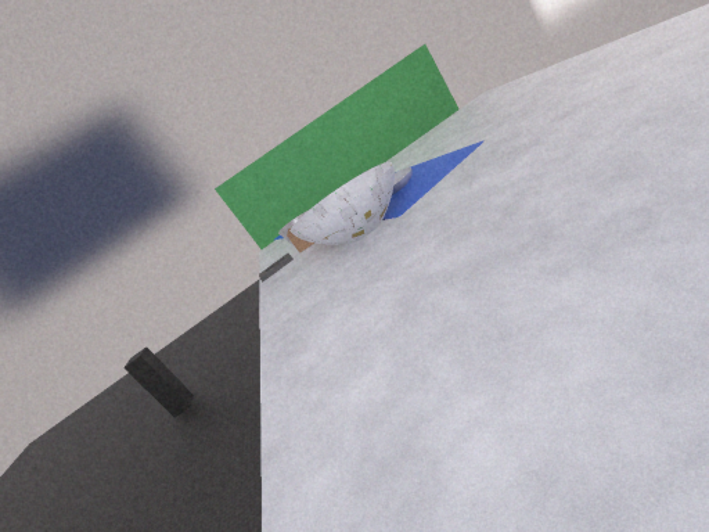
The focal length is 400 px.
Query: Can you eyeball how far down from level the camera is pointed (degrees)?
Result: 17 deg
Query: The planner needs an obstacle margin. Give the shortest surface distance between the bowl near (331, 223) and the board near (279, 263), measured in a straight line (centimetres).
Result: 11.4 centimeters
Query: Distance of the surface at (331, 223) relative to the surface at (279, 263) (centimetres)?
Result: 27.3 centimeters
